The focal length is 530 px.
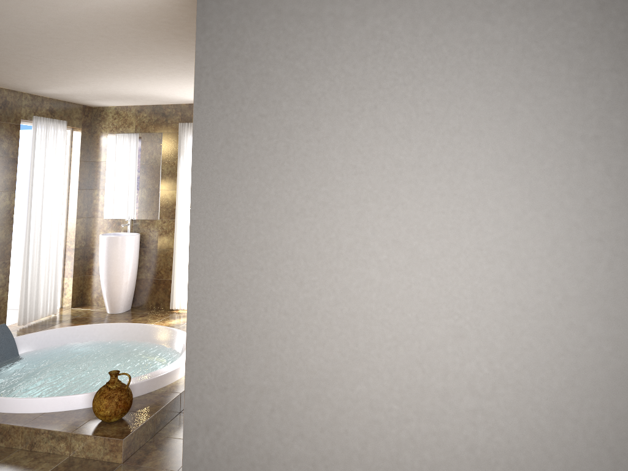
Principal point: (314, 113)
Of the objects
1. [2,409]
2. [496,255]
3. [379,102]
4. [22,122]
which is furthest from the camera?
[22,122]

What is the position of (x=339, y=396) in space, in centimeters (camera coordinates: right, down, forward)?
(10, 112, 210)

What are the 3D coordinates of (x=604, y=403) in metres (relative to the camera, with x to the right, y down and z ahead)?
(1.03, 1.03, 1.89)

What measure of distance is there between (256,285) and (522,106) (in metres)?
1.31

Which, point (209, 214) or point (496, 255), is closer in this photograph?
point (496, 255)

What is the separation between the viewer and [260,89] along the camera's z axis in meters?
2.34

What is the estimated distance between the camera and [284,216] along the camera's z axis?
224cm

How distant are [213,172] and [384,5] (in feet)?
3.41

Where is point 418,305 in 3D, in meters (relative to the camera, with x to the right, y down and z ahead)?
(0.41, 0.75, 2.07)

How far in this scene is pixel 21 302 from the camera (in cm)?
561

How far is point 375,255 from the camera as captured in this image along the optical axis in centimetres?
213

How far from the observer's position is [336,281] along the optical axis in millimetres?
2158

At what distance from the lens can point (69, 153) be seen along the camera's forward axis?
6689 millimetres

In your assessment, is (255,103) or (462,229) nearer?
(462,229)

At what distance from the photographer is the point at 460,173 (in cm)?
210

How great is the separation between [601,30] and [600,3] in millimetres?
108

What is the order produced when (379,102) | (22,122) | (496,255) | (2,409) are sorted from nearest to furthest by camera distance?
(496,255) → (379,102) → (2,409) → (22,122)

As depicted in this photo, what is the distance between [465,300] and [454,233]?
9.9 inches

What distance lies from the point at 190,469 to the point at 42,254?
4.50 metres

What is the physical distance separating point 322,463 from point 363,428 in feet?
0.73

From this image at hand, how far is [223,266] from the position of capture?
2.28 metres

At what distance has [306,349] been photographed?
7.06ft

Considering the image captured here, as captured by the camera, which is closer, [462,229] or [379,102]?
[462,229]
